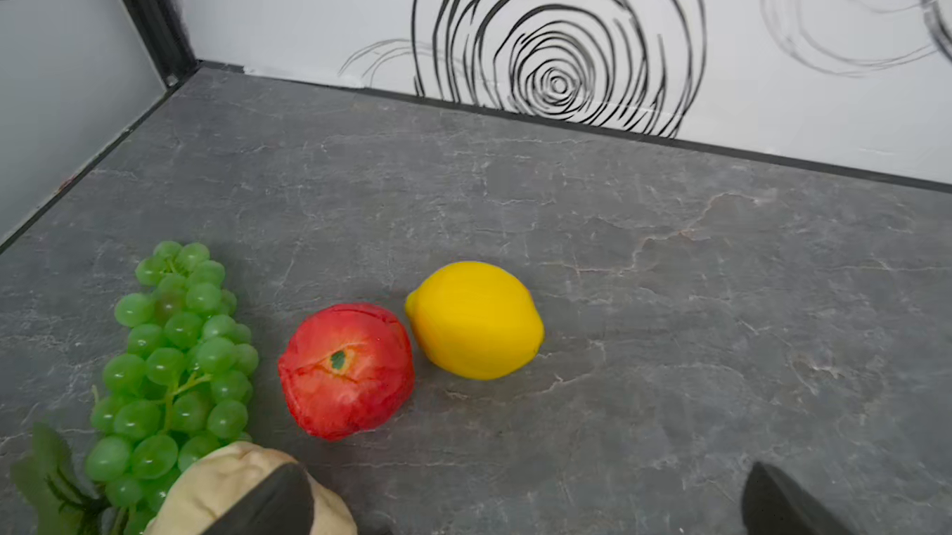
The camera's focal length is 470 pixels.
1. In the camera image, the lemon seen at (476,320) is present on which side of the beige pear seen at (209,491): right or left?
Right
2. Moving the beige pear seen at (209,491) which way, left or right, would make it less off-centre in the picture?
Right
